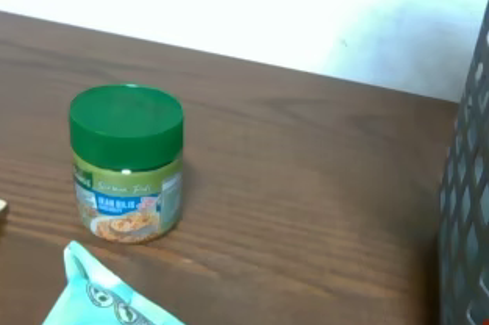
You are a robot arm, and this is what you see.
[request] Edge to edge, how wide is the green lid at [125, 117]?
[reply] 6.2 centimeters.
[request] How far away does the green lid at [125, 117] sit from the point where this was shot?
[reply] 29.6 centimeters.
